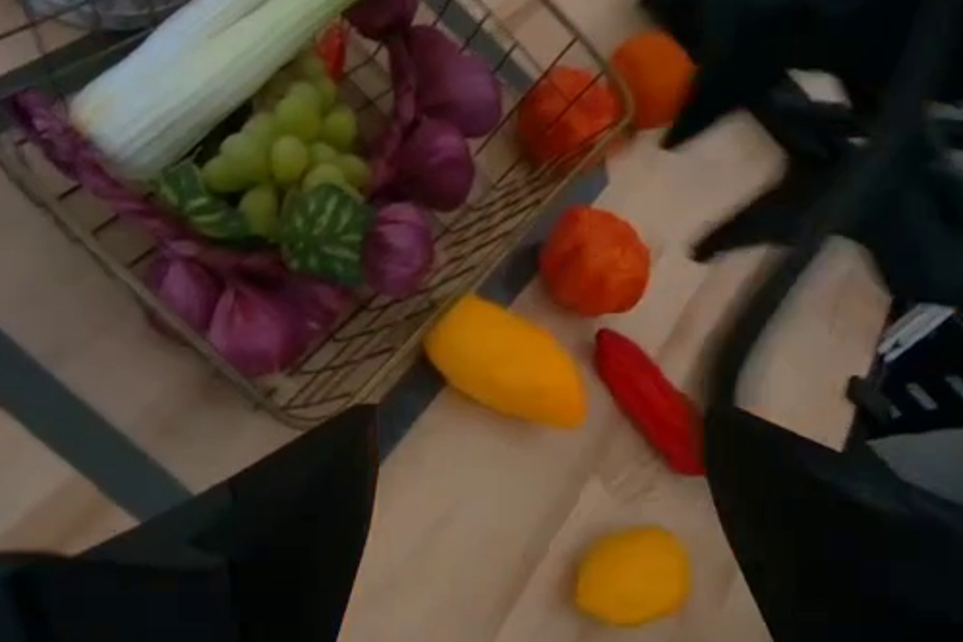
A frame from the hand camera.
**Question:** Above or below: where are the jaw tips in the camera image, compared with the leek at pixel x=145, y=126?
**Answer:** below

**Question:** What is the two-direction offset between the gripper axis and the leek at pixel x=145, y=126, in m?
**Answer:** left 0.170 m, up 0.045 m

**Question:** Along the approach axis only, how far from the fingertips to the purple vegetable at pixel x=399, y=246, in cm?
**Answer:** about 22.1 cm

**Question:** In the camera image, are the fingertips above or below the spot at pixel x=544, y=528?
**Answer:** above

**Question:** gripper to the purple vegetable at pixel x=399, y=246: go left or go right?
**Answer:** left

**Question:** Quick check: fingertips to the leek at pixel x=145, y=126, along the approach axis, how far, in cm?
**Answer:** about 20.3 cm

